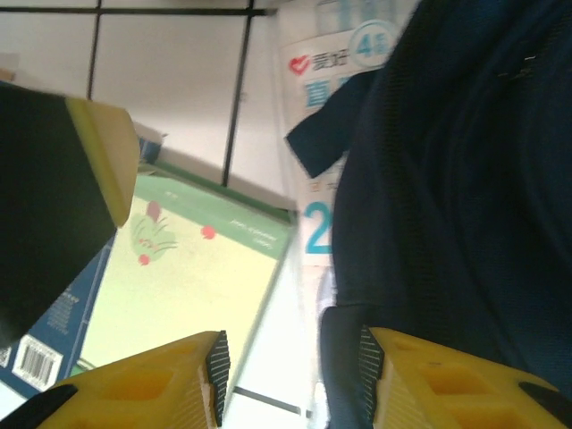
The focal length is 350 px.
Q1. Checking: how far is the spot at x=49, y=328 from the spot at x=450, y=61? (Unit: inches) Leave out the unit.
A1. 10.0

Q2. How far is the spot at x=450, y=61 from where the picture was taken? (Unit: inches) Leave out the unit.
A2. 4.6

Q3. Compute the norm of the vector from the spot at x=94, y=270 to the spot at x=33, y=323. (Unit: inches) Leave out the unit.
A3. 5.4

